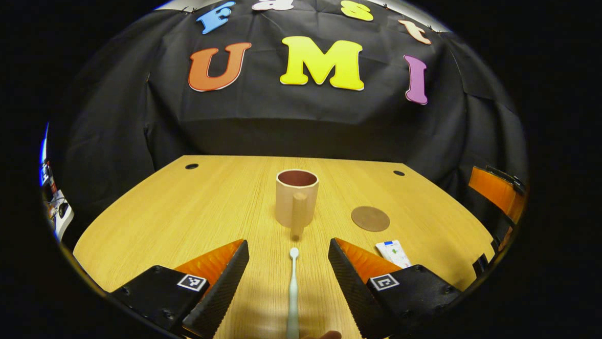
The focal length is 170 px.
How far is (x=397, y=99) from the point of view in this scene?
58.8 cm

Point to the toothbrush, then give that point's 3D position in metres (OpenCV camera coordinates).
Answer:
[293, 292], at (-0.006, 0.173, 0.149)

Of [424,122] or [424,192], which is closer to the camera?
[424,192]

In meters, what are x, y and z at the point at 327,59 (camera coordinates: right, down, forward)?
(0.119, -0.531, 0.537)

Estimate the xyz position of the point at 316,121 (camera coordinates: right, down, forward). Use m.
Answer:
(0.063, -0.218, 0.624)

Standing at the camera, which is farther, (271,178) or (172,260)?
(271,178)

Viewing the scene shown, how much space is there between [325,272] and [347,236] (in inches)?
3.63

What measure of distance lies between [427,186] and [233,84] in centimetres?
89.1

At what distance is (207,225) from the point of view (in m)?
0.252

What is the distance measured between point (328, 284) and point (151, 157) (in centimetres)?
93.3

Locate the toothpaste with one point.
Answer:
(394, 252)

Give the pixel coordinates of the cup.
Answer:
(297, 197)

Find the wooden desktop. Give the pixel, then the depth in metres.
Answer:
[180, 215], 0.260 metres

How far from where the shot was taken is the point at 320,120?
2.046 ft

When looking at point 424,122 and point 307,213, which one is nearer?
point 307,213

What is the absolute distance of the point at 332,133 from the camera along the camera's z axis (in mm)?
647

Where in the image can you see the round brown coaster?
(370,217)

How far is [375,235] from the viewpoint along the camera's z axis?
0.863ft

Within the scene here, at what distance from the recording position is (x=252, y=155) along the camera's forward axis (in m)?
0.655

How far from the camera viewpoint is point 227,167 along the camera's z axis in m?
0.520

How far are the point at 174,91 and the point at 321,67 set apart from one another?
66.0cm

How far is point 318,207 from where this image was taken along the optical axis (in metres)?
0.348
